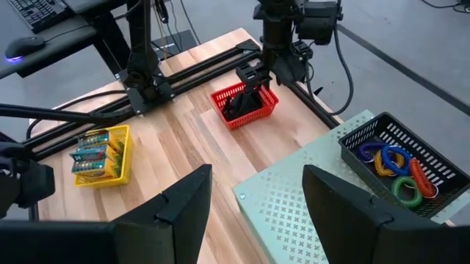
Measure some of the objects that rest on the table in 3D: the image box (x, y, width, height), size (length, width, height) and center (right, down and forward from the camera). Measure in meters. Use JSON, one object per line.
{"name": "yellow plastic basket", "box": [74, 125, 59, 63], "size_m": [0.146, 0.111, 0.073], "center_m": [-0.310, 0.068, 0.587]}

